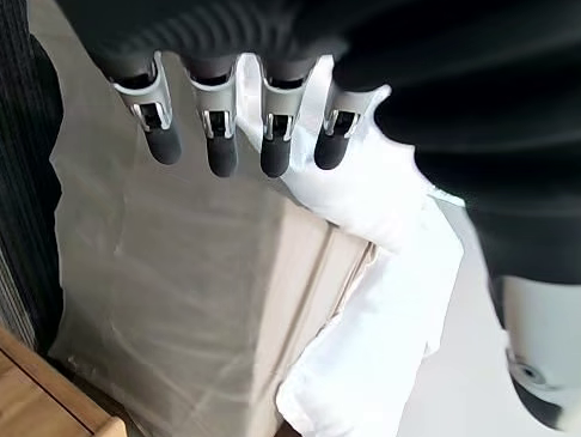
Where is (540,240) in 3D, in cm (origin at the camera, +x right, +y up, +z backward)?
(4.4, -0.4, -6.8)

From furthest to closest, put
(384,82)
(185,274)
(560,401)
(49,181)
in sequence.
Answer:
(49,181) → (185,274) → (560,401) → (384,82)

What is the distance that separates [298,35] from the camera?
6.6 cm

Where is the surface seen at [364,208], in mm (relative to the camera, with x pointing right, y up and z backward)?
(91, 11, -471)

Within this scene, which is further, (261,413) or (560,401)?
(261,413)

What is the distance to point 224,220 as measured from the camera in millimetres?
430

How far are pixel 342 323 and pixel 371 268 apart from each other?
175 millimetres

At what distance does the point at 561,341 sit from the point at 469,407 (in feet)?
3.04

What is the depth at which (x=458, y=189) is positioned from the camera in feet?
0.24

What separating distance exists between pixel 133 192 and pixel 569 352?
0.47 metres

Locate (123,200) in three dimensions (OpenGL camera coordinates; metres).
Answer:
(-0.217, 0.023, -0.481)

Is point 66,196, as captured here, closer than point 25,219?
Yes

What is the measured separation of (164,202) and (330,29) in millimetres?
420

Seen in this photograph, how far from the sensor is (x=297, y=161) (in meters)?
0.30

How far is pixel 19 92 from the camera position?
619 millimetres

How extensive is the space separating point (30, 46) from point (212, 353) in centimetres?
56.4

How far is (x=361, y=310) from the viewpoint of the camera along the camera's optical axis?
2.522 ft

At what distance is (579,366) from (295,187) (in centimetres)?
26.9

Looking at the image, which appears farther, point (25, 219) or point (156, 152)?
point (25, 219)

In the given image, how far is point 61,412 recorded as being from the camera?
521 millimetres

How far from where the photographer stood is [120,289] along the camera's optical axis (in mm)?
571

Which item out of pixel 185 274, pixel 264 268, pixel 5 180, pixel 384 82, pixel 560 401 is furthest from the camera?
pixel 5 180

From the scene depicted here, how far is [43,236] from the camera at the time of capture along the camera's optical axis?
73.5 centimetres
